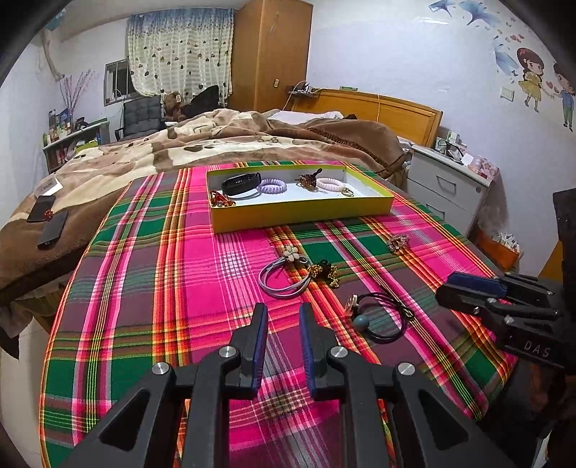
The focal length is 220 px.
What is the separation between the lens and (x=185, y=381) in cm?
6.4

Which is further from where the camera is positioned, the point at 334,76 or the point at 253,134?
the point at 334,76

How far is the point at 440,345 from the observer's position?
0.487ft

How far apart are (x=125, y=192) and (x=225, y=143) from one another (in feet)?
2.15

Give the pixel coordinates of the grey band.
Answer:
[284,279]

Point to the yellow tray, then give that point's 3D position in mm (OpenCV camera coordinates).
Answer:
(302, 214), at (22, -47, 279)

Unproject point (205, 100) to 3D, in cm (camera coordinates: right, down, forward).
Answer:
(-91.6, -172.0, 196.5)

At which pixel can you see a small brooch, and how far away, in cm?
(398, 242), 26.0 cm

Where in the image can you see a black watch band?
(240, 182)

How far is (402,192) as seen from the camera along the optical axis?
445 millimetres

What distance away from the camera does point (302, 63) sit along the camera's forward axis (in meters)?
1.64

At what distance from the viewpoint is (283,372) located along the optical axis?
0.13 meters

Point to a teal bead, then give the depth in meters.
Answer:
(361, 321), 0.158 meters

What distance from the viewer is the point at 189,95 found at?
1925 millimetres

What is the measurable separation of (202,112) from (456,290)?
2611mm

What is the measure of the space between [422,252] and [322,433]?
257 mm

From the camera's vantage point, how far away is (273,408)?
0.11 m

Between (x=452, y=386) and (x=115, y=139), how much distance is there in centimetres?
274.5

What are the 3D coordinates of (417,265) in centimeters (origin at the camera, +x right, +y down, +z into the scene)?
(16.2, 1.6, 23.8)

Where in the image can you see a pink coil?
[331,184]

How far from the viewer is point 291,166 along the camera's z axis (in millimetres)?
390

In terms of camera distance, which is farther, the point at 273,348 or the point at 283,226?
the point at 283,226

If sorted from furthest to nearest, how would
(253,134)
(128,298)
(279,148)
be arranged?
(253,134)
(279,148)
(128,298)
